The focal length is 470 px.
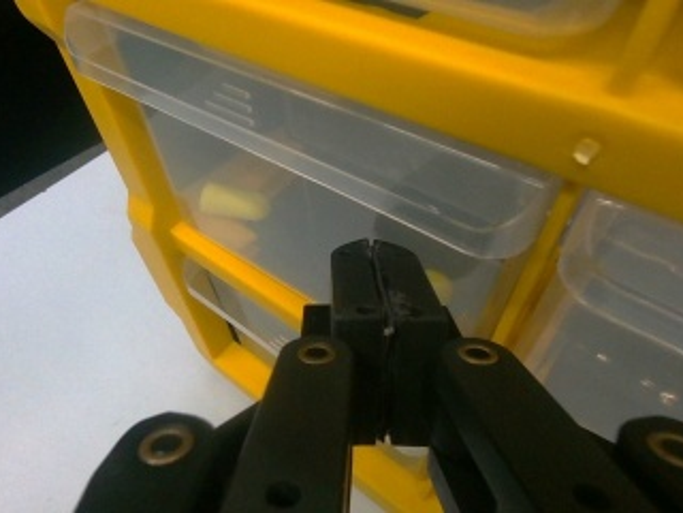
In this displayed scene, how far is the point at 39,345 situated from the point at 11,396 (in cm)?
3.3

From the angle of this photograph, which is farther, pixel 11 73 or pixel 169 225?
pixel 11 73

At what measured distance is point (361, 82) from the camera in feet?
0.236

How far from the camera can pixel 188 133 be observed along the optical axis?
122 mm

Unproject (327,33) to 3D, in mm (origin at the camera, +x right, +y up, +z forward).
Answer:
(-2, 34, 70)

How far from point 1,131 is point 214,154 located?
1181 mm

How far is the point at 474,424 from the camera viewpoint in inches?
2.41

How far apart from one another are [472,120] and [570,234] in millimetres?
22

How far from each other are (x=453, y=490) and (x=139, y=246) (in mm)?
157

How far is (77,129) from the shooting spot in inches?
44.89

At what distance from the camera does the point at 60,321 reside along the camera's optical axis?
0.289 meters

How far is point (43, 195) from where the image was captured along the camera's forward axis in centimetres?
36.6

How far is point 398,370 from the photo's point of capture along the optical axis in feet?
0.265

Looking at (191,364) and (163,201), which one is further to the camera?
(191,364)

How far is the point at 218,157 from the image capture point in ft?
0.380

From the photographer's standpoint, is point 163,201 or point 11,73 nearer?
point 163,201

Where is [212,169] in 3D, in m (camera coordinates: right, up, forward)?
(-0.039, 0.026, 0.139)
